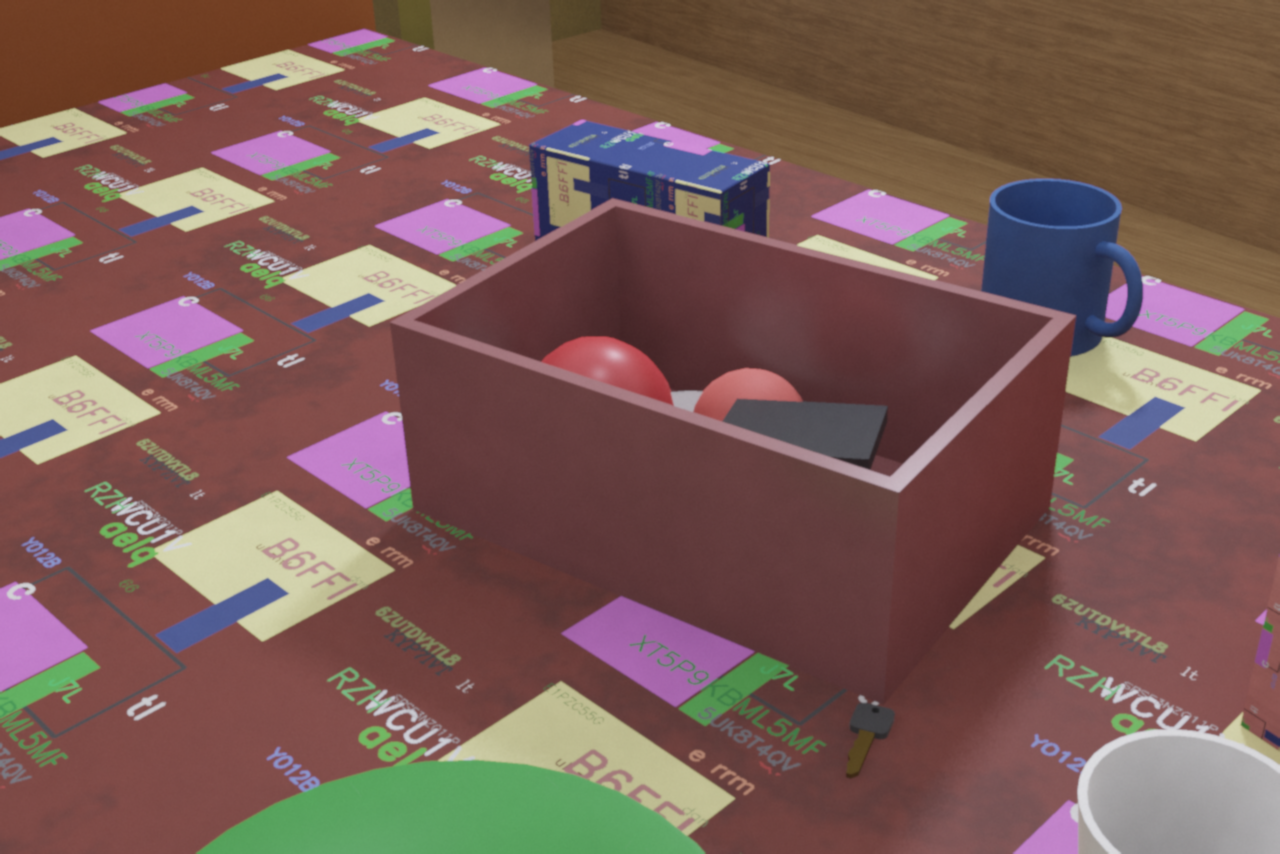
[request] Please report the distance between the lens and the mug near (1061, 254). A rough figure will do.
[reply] 38 inches from the camera.
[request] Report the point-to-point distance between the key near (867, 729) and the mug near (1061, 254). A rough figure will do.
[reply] Roughly 16 inches in a straight line.
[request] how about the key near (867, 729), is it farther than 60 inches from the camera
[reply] No
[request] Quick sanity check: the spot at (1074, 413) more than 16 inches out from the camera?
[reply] Yes
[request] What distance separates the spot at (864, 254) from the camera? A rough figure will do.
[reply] I'd estimate 46 inches.
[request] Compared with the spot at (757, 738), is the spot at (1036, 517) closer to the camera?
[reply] No
